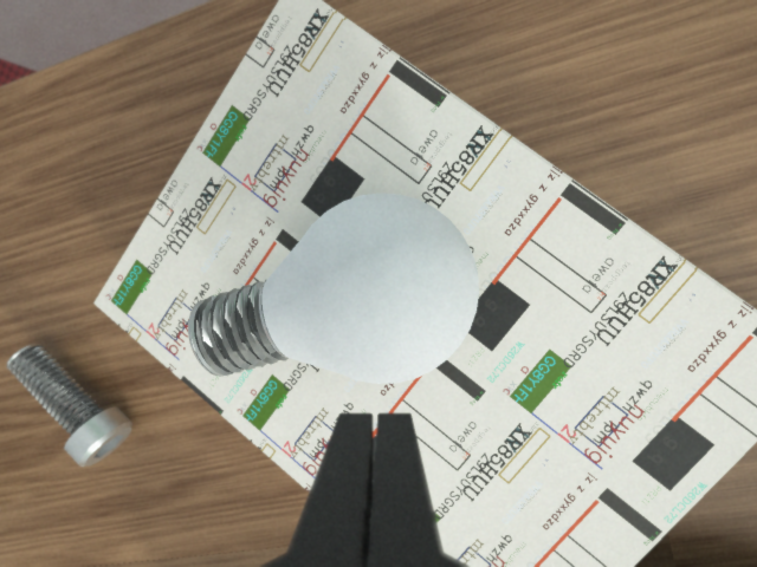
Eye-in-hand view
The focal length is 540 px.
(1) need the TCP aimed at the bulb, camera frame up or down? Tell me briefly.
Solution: Up, as the camera sees it.
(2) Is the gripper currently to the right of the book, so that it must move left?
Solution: No.
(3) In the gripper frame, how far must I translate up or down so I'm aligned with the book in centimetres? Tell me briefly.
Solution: Just 0.7 cm up.
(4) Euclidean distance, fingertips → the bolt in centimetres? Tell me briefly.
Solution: Estimated at 17.9 cm.
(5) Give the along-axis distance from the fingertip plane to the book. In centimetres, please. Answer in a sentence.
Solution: That'd be 7.0 cm.
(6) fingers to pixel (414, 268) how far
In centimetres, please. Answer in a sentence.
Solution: It's 4.9 cm.
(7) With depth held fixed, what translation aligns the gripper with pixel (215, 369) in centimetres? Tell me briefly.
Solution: Roughly 5.0 cm to the left and 0.2 cm up.
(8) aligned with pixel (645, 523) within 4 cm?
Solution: No.
